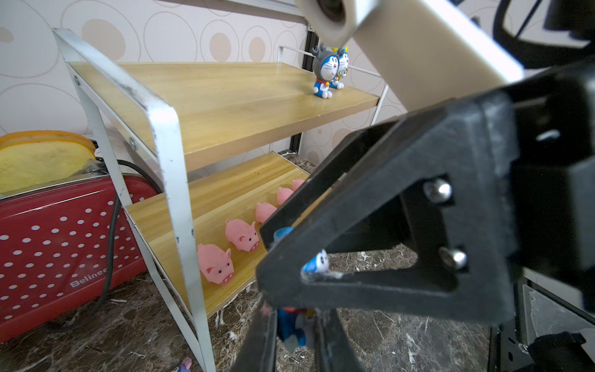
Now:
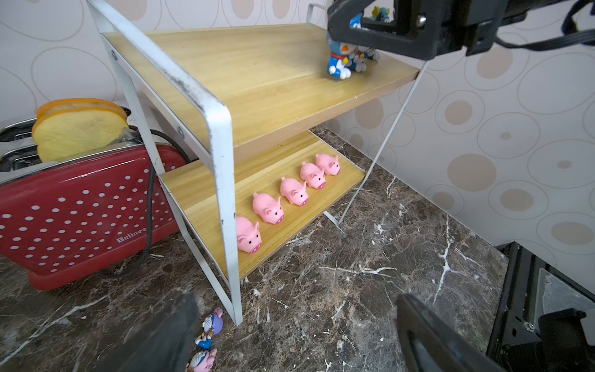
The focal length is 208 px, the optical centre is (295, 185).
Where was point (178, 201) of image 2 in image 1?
[143, 233]
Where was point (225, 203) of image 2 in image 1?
[178, 216]
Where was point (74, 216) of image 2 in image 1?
[17, 257]
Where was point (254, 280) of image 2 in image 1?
[231, 321]
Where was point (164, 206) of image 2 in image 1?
[130, 242]
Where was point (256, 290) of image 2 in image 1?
[232, 333]
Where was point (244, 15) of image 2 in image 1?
[222, 59]
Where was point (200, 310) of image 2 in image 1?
[166, 363]
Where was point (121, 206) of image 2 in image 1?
[79, 243]
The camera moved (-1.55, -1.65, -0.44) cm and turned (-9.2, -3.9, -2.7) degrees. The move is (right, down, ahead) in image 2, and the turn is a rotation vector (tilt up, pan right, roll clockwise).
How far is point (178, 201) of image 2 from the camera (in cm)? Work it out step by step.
Match in image 1: (143, 233)
Lens distortion: small
With the camera's turn undone = (143, 233) rotated by (9.2, 3.9, 2.7) degrees = (165, 191)
Shift in x = 165 − 178 = -13 px
Pixels from centre = 165 − 295 = -130 px
Depth = (focal length × move right − pixels from centre × move ahead) / shift = (208 × (-1.55) − (-130) × (-0.44)) / (-13) = (-322.4 − 57.2) / (-13) = -379.6 / (-13) = 29.2 cm
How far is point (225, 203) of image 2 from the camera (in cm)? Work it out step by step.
Match in image 1: (178, 216)
Lens distortion: small
With the camera's turn undone = (178, 216) rotated by (9.2, 3.9, 2.7) degrees = (196, 177)
Shift in x = 196 − 225 = -29 px
Pixels from centre = 196 − 295 = -99 px
Depth = (focal length × move right − pixels from centre × move ahead) / shift = (208 × (-1.55) − (-99) × (-0.44)) / (-29) = (-322.4 − 43.56) / (-29) = -365.96 / (-29) = 12.6 cm
